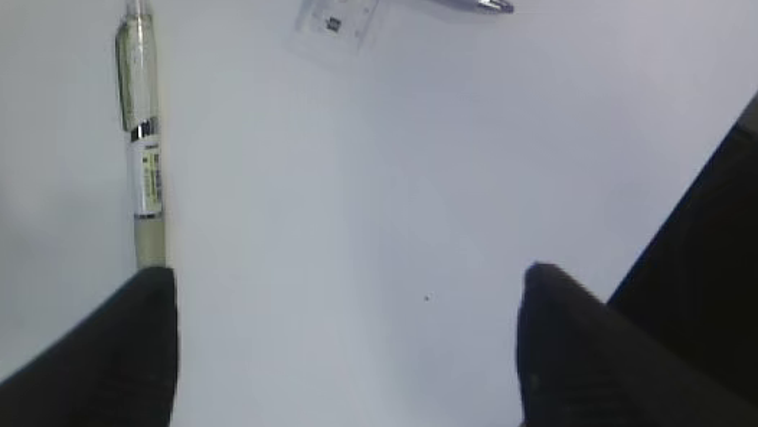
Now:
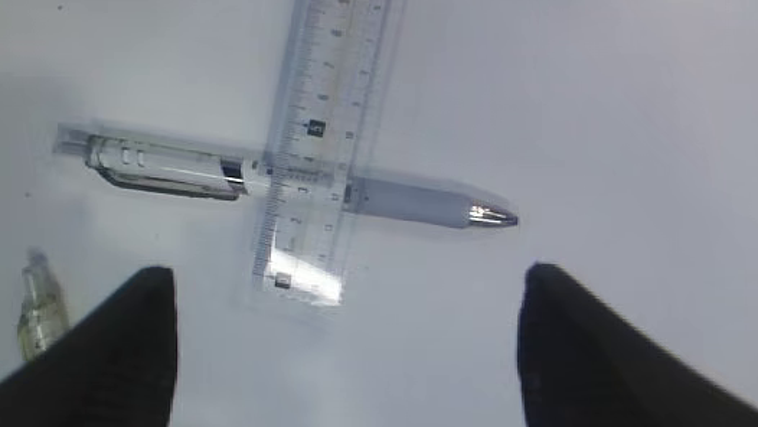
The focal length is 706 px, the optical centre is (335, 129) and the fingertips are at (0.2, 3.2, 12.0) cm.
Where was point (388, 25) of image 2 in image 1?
out of view
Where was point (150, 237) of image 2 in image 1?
out of view
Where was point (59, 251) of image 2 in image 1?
out of view
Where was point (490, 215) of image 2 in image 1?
[494, 1]
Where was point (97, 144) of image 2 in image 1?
out of view
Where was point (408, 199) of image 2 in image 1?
out of view
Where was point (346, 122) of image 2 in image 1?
out of view
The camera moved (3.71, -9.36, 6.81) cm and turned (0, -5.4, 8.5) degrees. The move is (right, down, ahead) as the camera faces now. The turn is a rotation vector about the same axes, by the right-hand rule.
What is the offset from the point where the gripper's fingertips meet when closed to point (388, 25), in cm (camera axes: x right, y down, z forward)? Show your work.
Same point in image 1: out of view, so can't triangulate
Depth ≈ 21.5 cm
Right of the camera = (x − centre x) × depth / focal length = (388 − 335) × 21.5 / 706 = 1.6 cm
Down from the camera = (y − centre y) × depth / focal length = (25 − 129) × 21.5 / 706 = -3.2 cm
From the fingertips = (right, down, depth) − fingertips = (1.6, -3.2, 21.5) − (0.2, 3.2, 12.0) = (1.4, -6.4, 9.5) cm
Would closing now pinch that exact spot? no
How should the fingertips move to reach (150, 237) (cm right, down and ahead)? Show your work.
Same point in image 1: out of view, so can't triangulate
Depth ≈ 23.5 cm
Right of the camera = (x − centre x) × depth / focal length = (150 − 335) × 23.5 / 706 = -6.2 cm
Down from the camera = (y − centre y) × depth / focal length = (237 − 129) × 23.5 / 706 = 3.6 cm
From the fingertips = (right, down, depth) − fingertips = (-6.2, 3.6, 23.5) − (0.2, 3.2, 12.0) = (-6.4, 0.4, 11.5) cm
Would closing now pinch that exact spot? no
